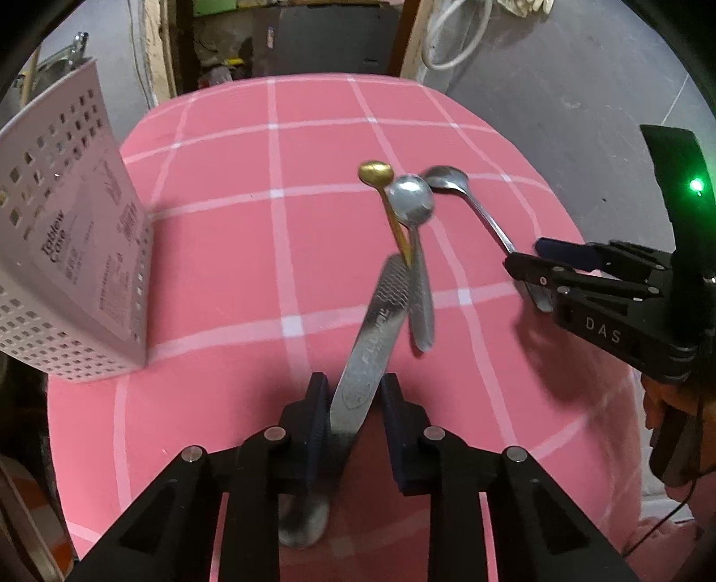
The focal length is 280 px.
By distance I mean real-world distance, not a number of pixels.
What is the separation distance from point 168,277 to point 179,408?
0.079m

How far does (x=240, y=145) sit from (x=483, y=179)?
0.222 m

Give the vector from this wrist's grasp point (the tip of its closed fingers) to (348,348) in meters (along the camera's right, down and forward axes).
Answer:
(-0.002, -0.017, 0.002)

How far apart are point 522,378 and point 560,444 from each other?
5.5 cm

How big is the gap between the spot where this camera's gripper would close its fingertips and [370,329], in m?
0.028

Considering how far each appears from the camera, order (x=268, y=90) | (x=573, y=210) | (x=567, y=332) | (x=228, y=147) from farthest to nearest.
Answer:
(x=573, y=210)
(x=268, y=90)
(x=228, y=147)
(x=567, y=332)

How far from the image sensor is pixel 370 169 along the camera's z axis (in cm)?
19.3

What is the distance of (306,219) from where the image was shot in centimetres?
17.1

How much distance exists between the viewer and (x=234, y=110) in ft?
0.722

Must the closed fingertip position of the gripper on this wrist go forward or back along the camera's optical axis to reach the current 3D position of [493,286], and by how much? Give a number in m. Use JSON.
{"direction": "forward", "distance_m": 0.033}

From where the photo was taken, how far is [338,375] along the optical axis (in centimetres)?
12.6

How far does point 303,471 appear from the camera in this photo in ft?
0.219

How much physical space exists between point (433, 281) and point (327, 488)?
12.4 centimetres

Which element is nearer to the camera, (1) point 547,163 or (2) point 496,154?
(2) point 496,154

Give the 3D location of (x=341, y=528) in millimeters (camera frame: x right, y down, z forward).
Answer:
(-6, 96, 95)

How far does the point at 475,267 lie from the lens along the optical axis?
0.168 meters

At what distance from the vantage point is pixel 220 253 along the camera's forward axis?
15.1 cm

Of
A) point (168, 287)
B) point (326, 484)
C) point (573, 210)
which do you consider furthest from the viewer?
point (573, 210)

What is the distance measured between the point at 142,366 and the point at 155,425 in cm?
3.3

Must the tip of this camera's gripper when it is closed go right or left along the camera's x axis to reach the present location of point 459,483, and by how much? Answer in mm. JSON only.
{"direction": "right", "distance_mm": 27}

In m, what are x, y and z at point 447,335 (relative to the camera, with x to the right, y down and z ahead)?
(0.051, 0.013, 0.145)

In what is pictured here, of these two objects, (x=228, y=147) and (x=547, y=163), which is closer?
(x=228, y=147)

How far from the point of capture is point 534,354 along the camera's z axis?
0.148m

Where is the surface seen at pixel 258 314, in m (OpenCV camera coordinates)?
(-0.049, 0.001, 0.136)

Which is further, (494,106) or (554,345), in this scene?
(494,106)

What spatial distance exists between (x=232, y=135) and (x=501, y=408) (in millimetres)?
307

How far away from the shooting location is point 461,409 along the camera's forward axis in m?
0.128
